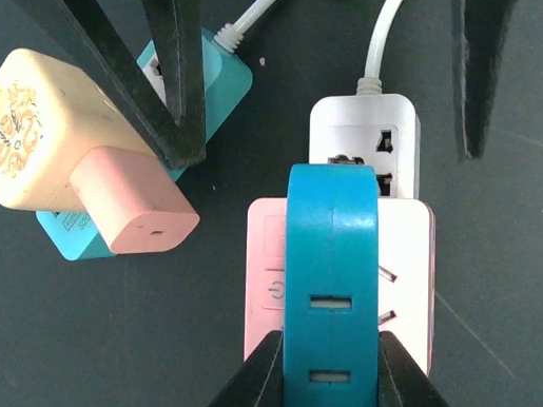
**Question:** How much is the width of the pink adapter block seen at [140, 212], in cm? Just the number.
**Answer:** 5.7

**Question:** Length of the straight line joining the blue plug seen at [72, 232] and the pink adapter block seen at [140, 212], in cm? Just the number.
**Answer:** 10.9

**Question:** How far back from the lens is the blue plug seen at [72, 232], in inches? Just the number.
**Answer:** 9.8

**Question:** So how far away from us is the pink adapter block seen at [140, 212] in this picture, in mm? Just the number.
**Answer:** 172

